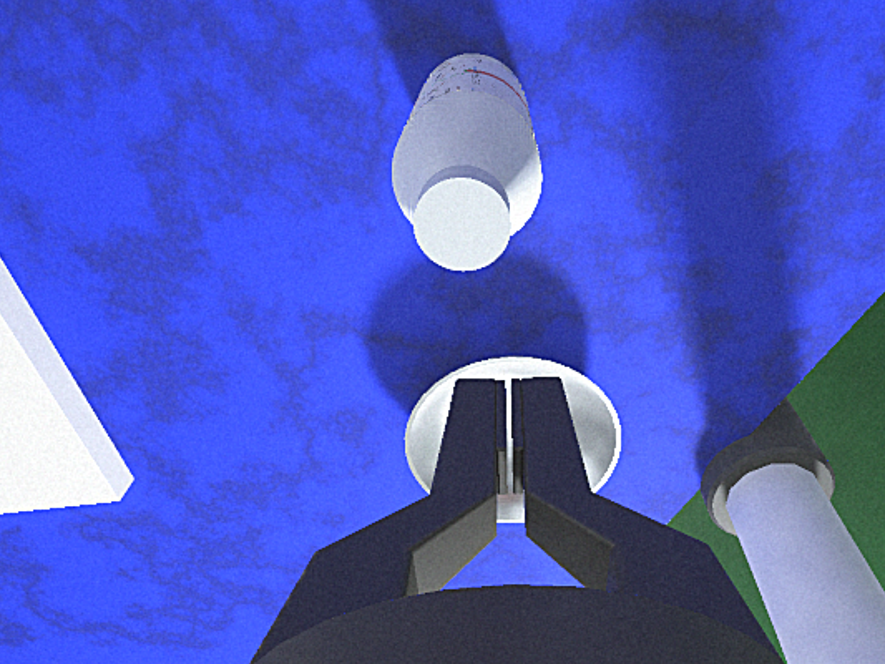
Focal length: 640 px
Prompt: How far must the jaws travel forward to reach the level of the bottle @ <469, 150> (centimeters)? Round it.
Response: 12 centimeters

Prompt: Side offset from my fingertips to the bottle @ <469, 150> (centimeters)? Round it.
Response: Left 1 centimeter

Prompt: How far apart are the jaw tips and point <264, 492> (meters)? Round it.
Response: 0.41 meters

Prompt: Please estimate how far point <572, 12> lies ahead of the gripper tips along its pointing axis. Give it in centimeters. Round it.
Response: 25 centimeters

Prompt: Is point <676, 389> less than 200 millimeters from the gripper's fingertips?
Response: No

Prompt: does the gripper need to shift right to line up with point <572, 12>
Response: Yes

